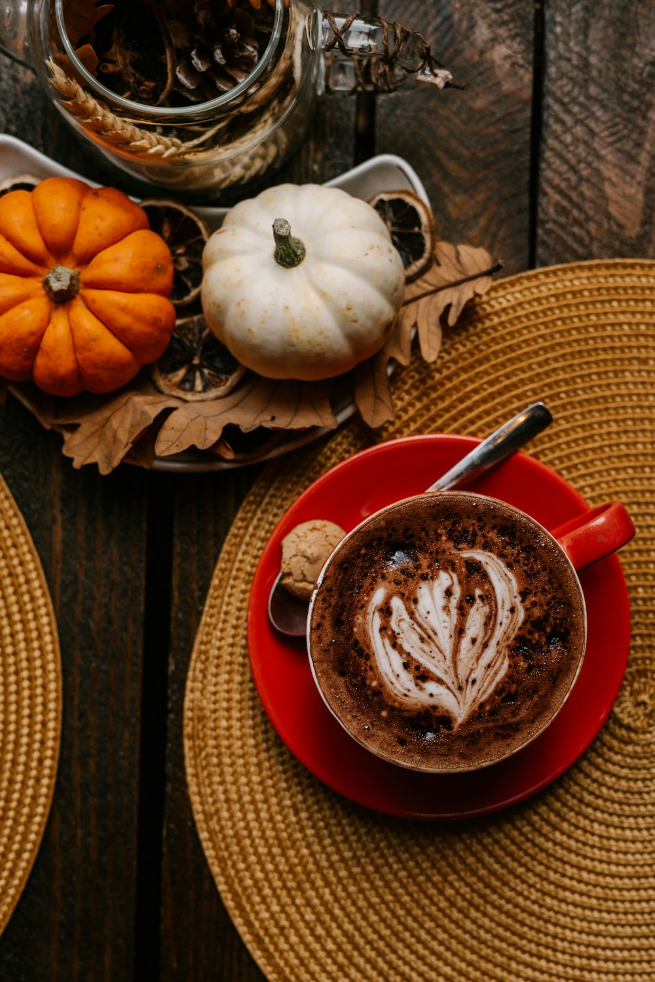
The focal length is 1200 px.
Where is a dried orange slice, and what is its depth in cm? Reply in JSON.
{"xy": [180, 245], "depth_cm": 52.2}
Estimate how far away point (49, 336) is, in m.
0.492
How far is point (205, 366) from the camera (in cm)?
52.2
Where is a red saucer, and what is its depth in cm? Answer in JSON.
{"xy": [324, 730], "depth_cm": 50.1}
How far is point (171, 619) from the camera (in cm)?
53.1
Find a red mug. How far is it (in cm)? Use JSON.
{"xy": [357, 691], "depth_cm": 45.7}
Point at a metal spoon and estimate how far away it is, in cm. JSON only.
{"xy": [456, 475], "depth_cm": 49.5}
